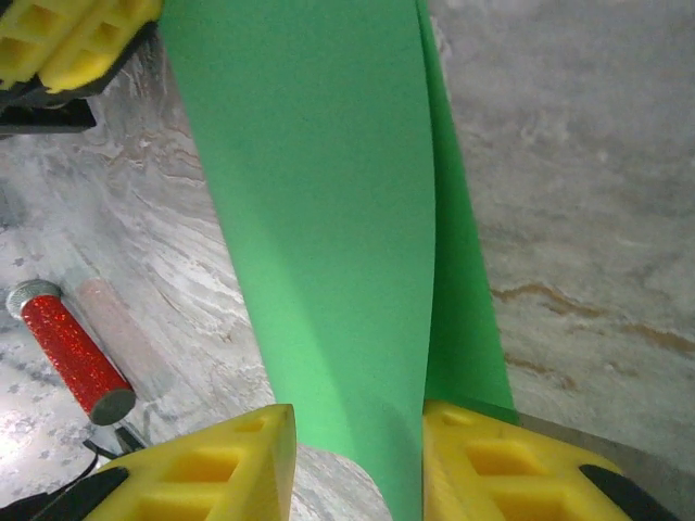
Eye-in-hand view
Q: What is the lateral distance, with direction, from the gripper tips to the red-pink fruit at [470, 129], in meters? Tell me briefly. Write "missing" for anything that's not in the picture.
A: missing
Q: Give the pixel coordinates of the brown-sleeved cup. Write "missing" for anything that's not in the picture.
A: missing
